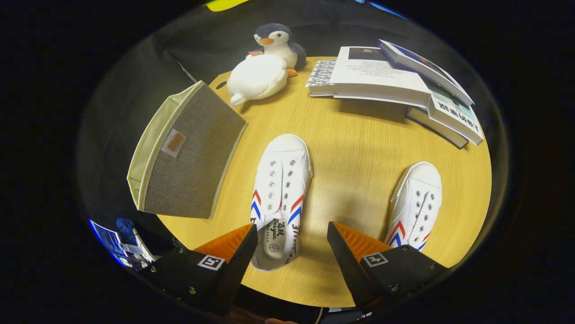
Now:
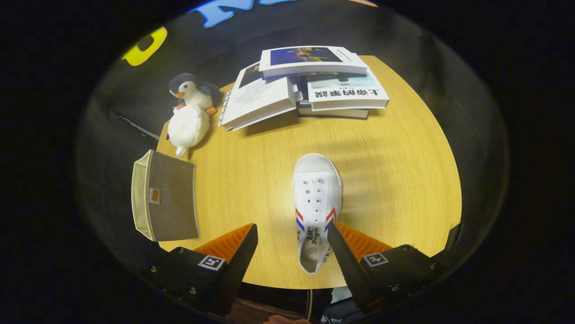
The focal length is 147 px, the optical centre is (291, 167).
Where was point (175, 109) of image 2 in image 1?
[249, 55]
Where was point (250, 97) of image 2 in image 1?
[375, 71]
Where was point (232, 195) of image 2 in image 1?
hidden
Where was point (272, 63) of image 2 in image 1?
[404, 53]
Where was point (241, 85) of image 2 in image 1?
[351, 58]
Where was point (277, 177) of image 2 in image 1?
[372, 176]
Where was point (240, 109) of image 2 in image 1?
[359, 77]
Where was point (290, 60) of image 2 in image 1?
[419, 61]
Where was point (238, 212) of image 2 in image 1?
hidden
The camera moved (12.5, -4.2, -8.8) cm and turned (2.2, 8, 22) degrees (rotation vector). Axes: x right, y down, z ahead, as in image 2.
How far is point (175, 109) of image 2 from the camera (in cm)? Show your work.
Same point in image 1: (249, 55)
Lens distortion: too large to triangulate
Depth: about 36.4 cm
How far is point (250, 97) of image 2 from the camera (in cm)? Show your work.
Same point in image 1: (375, 71)
Lens distortion: too large to triangulate
Depth: about 27.2 cm
